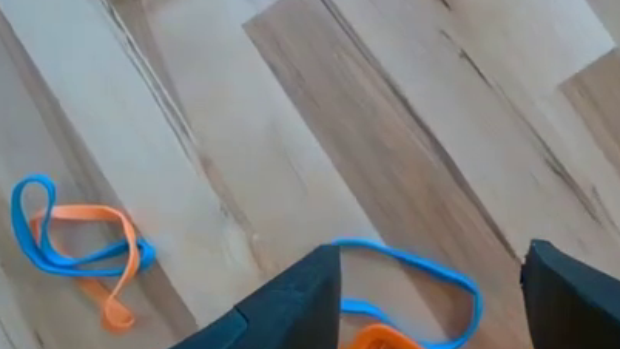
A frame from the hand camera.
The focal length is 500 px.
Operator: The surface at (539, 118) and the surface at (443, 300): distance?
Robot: About 0.09 m apart.
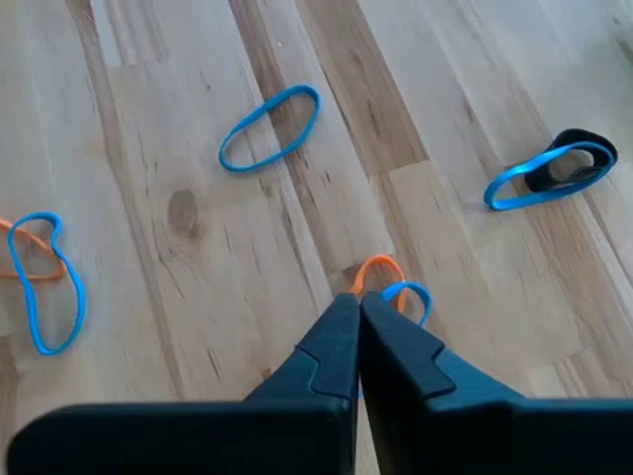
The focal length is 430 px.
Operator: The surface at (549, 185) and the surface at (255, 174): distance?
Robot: About 0.18 m apart.
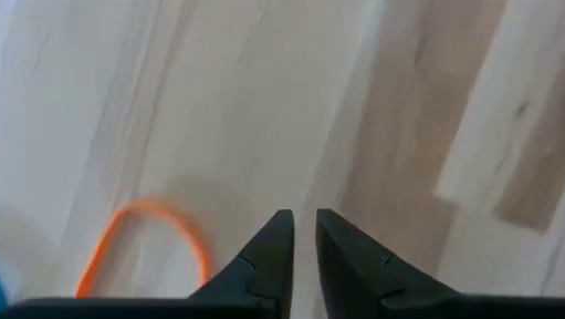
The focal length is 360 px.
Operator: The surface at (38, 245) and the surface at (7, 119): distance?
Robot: About 0.05 m apart.
